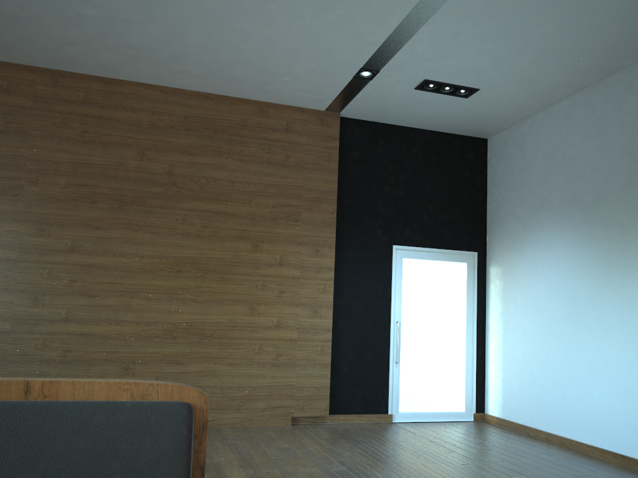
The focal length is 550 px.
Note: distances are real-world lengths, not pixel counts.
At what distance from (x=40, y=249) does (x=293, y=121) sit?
3.11m

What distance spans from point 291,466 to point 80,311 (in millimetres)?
2780

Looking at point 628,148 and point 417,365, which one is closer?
point 628,148

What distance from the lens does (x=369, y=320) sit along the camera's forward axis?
22.0ft

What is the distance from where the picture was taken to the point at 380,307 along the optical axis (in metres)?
6.76

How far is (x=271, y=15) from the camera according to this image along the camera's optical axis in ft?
15.1

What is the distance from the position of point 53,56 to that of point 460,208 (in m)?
4.98

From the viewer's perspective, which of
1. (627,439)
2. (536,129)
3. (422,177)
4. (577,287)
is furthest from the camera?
(422,177)

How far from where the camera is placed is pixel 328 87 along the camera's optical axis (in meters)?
5.98

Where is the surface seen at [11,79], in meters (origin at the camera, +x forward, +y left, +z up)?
(5.67, 3.16, 1.90)

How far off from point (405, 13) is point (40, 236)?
4.12 meters

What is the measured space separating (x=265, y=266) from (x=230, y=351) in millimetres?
1026

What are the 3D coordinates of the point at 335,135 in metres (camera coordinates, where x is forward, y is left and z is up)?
(6.67, -0.20, 1.55)

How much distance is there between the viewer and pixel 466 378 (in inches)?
277

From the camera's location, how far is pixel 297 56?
17.4 ft

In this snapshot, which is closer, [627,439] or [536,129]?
[627,439]

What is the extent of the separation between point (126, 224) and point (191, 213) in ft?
2.28

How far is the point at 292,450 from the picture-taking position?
507 centimetres

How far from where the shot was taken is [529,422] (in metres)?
6.24

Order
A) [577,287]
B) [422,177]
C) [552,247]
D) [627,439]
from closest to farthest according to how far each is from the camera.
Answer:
1. [627,439]
2. [577,287]
3. [552,247]
4. [422,177]

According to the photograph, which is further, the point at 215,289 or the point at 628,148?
the point at 215,289

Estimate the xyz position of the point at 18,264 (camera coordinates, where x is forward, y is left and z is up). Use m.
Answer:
(5.55, 3.02, 0.00)

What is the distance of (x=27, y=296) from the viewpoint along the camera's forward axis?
555 cm
